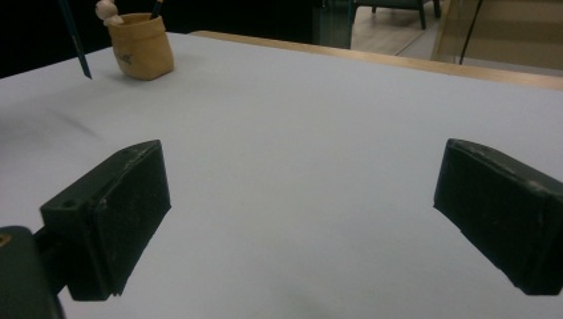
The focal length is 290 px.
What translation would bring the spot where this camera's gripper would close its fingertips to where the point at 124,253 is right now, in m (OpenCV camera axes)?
(-0.047, 0.016, -0.043)

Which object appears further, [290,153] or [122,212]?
[290,153]

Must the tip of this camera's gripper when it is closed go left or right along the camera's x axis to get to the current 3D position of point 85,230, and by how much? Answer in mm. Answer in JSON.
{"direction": "left", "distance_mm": 49}

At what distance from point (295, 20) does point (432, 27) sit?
7.229 ft

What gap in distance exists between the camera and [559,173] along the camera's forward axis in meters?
0.211

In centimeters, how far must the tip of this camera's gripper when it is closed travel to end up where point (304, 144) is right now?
15.5

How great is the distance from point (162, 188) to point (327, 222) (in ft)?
0.421

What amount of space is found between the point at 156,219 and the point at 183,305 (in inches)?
3.74

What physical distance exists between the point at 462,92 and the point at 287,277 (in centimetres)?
29.2

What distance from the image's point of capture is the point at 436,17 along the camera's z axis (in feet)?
10.577

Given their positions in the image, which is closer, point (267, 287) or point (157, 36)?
point (267, 287)

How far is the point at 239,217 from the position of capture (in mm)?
202

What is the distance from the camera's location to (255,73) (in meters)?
0.412

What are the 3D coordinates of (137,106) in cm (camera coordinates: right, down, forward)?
(-17.6, -6.4, 35.2)

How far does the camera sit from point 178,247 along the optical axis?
18.6cm

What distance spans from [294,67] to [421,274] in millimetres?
336

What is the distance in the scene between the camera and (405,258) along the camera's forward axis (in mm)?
168

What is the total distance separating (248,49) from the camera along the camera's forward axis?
19.83 inches

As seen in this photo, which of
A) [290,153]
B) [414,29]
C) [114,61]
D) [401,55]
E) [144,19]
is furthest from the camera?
[414,29]

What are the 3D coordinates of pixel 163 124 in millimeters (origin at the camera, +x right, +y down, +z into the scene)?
(-127, -38, 314)

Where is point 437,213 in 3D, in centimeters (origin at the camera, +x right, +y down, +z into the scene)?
(10.4, 3.6, 19.2)

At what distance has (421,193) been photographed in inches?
8.16

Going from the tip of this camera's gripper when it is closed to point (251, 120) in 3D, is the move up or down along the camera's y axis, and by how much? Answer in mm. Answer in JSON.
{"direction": "up", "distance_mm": 48}

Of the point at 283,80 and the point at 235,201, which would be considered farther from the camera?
the point at 283,80

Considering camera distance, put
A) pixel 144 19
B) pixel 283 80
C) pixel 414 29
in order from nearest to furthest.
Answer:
pixel 283 80, pixel 144 19, pixel 414 29

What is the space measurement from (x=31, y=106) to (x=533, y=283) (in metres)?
0.506

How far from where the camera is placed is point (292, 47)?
1.835 feet
